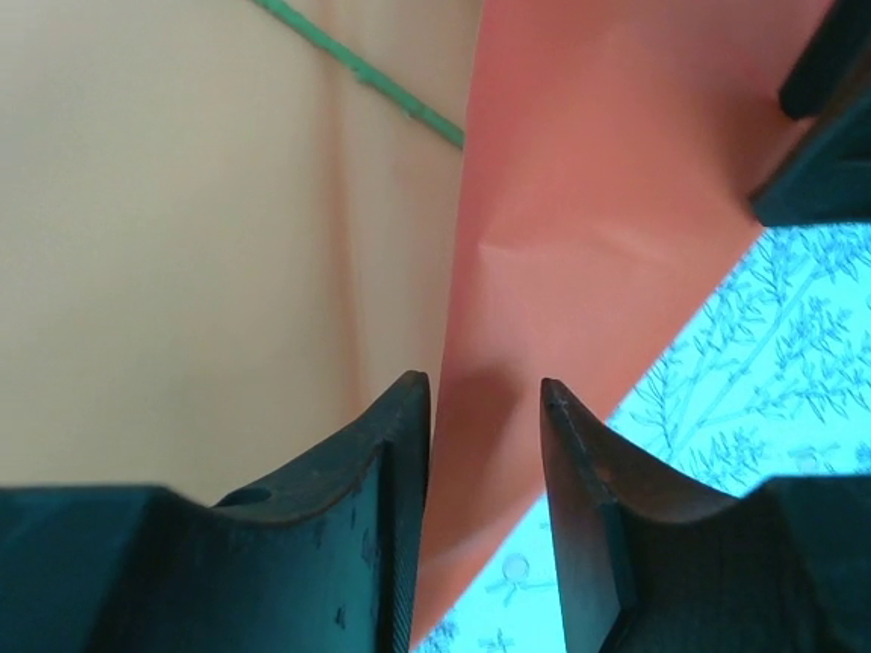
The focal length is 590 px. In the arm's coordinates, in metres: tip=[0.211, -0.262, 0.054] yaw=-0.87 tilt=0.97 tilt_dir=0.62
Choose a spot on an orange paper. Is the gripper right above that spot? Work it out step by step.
Orange paper: at (626, 123)
Spot straight below the gripper: (470, 383)
Error right in the image ≈ 0.051 m
Error up in the image ≈ 0.085 m
Image right, in the arm's axes = (cos(yaw), sin(yaw)) = (cos(-0.87), sin(-0.87)) = (0.645, -0.764)
Image up, in the arm's axes = (-sin(yaw), cos(yaw)) = (0.764, 0.645)
Move = error right * image right + error up * image up = 0.051 * (0.645, -0.764) + 0.085 * (0.764, 0.645) = (0.098, 0.016) m
Goal = tip + move = (0.211, -0.262) + (0.098, 0.016) = (0.309, -0.246) m
Distance to move = sqrt(0.098^2 + 0.016^2) = 0.099 m
Lined up (within 0.02 m)? 0.099 >= 0.02, so no
